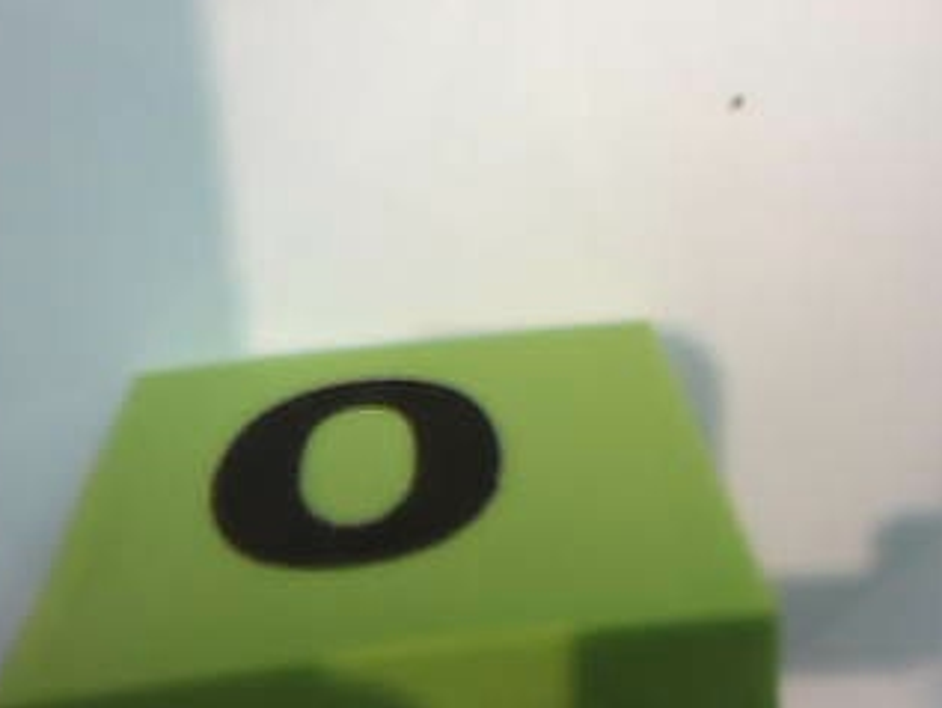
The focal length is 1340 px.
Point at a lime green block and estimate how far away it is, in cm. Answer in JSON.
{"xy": [358, 563], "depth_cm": 9.4}
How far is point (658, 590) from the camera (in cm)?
8.8
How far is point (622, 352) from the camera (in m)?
0.127
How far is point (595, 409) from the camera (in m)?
0.115
